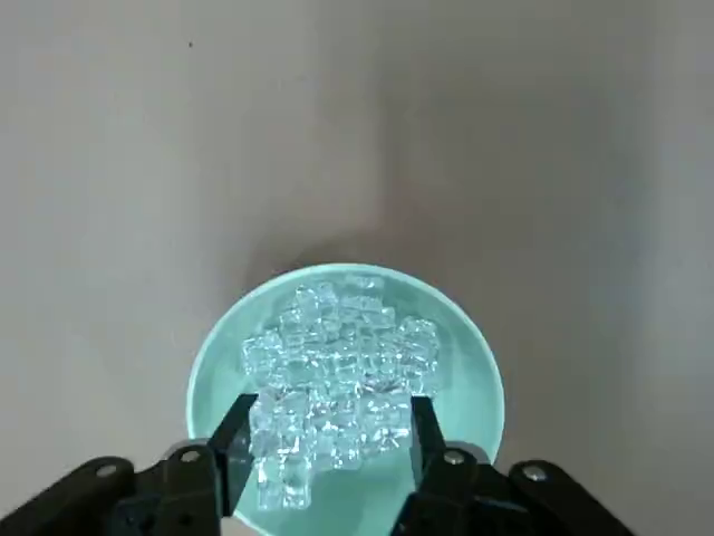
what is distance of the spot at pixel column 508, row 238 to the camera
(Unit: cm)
It's 22.7 cm away.
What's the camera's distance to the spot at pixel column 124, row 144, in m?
That's 0.214 m.
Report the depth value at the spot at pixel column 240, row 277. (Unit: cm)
22.7 cm.
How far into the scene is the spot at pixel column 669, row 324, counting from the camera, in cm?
Around 23.7 cm.
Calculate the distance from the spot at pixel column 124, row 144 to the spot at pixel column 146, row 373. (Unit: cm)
Roughly 12.1 cm in a straight line.
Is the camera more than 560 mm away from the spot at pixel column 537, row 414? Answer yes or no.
No
